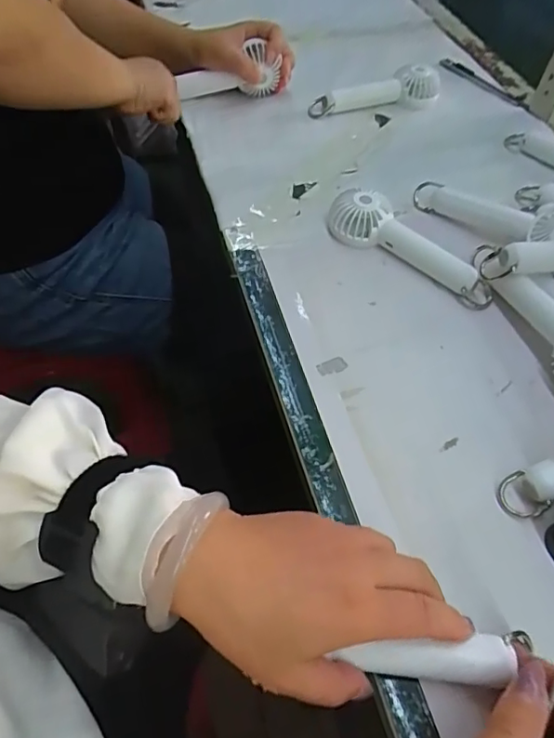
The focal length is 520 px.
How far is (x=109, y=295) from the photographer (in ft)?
2.177

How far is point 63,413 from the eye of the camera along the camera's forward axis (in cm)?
29.6

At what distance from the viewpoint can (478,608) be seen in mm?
319

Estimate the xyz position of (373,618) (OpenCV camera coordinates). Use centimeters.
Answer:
(4.5, 11.7, 24.6)

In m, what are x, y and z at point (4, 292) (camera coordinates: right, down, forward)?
(-0.319, -0.090, 0.612)

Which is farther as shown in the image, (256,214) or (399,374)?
(256,214)

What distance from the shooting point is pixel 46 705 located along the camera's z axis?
0.277 m

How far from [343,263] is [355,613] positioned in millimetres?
311

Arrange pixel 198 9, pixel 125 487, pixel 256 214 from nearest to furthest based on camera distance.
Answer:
pixel 125 487, pixel 256 214, pixel 198 9

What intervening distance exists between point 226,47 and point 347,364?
0.428m

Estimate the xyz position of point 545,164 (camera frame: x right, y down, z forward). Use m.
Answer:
(0.297, -0.227, 0.580)

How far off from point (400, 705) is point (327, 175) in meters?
0.467

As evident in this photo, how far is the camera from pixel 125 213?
0.699 meters

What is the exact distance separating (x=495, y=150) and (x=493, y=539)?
450mm

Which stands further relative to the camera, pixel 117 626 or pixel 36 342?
pixel 36 342

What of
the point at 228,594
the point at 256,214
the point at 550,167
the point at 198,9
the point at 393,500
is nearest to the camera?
the point at 228,594

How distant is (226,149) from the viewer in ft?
1.860

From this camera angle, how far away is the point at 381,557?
272 millimetres

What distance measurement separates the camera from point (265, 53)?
58.6cm

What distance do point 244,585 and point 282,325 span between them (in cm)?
23.2

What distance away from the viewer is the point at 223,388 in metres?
0.960

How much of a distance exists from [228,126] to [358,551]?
50.5 cm

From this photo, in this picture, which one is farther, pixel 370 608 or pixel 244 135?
pixel 244 135
